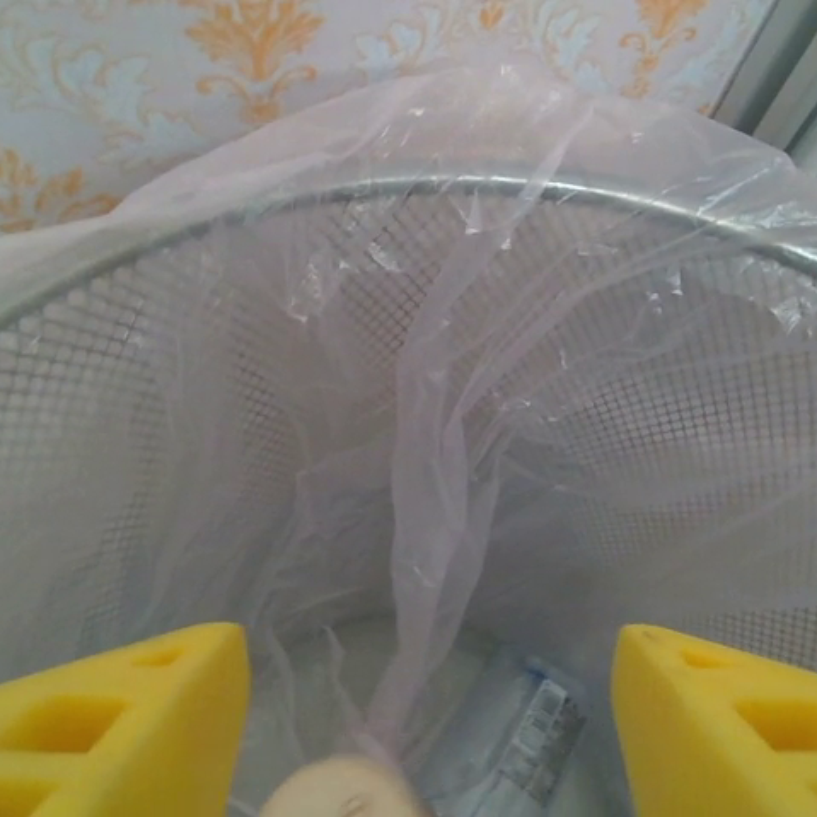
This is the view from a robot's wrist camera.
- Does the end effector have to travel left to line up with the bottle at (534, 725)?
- No
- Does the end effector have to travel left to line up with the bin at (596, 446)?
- No
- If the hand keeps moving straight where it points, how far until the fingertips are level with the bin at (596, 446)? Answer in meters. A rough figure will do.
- The bin at (596, 446) is 0.11 meters ahead.
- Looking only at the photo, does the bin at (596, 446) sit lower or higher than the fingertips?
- The bin at (596, 446) is higher in the photo.
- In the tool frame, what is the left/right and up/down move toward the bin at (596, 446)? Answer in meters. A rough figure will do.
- The in-plane displacement from the gripper axis to the bin at (596, 446) amounts to 0.05 meters right and 0.03 meters down.
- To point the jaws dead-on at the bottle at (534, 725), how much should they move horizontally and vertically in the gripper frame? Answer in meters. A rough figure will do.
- It's 0.05 meters right and 0.18 meters down in the gripper's frame.
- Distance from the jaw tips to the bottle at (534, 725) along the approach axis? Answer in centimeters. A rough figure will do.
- The bottle at (534, 725) is 13 centimeters ahead.
